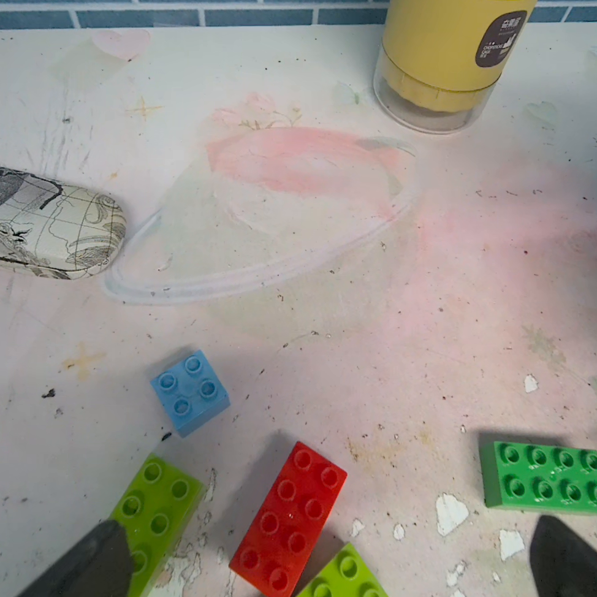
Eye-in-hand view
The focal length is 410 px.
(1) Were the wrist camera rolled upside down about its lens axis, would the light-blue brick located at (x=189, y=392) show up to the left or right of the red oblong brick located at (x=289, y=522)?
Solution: right
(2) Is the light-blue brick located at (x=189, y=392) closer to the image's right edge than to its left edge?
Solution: no
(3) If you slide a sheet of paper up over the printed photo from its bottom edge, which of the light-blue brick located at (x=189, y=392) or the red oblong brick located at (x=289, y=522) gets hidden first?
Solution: the red oblong brick
